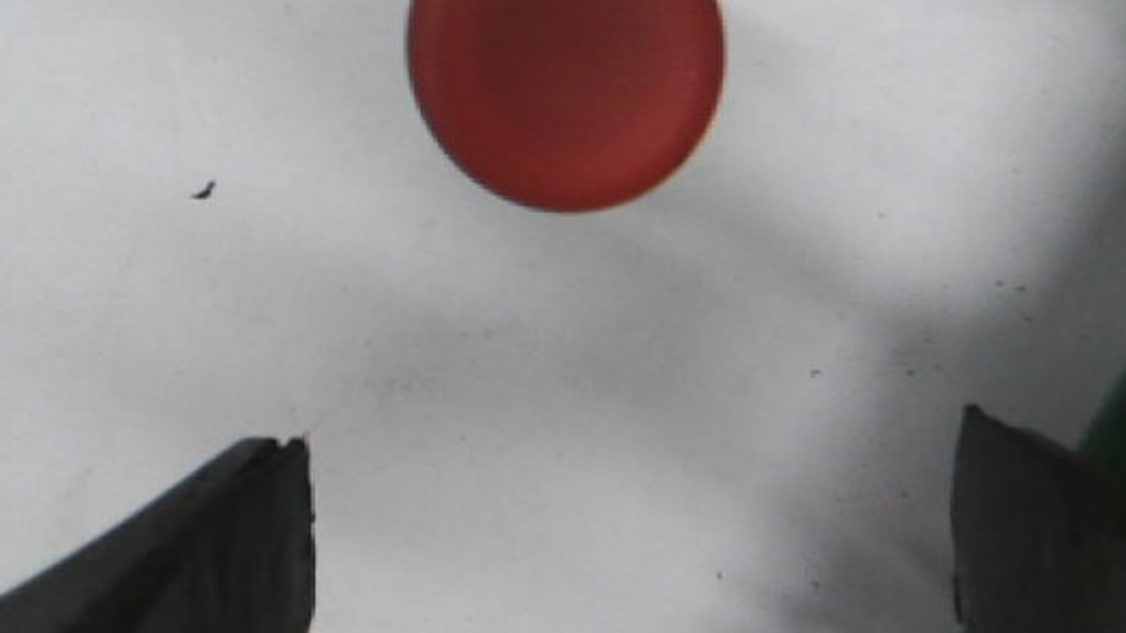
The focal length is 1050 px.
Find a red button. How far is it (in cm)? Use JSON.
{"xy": [567, 39], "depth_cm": 12.5}
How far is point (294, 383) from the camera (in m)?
0.208
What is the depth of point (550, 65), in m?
0.125
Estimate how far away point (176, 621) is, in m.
0.081
